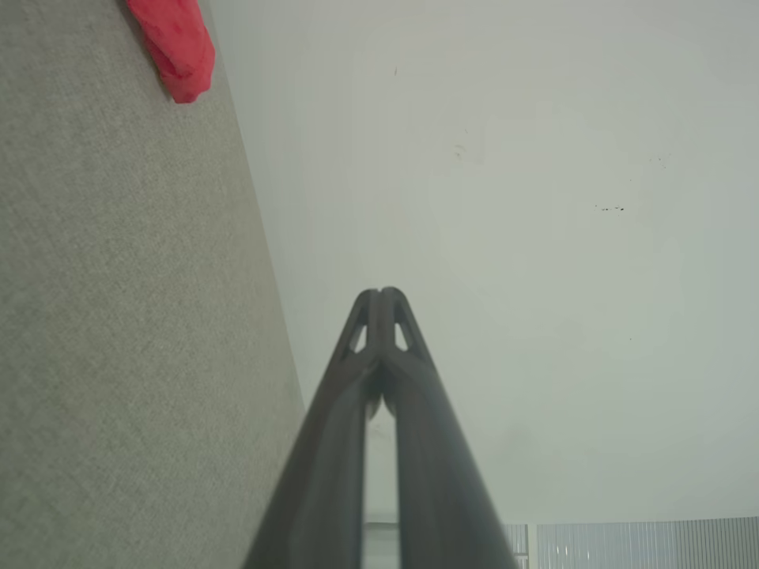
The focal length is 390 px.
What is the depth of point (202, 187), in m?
0.259
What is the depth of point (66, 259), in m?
0.152
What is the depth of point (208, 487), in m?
0.257
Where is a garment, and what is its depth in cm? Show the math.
Location: (175, 47)
Edges: (150, 55), (207, 31)
Size in the image = sqrt((207 - 150)^2 + (55 - 31)^2) = 62 px
True size: about 3.3 cm
Depth = focal length * true size / size in the image = 390 * 3.3 / 62 = 20.8 cm
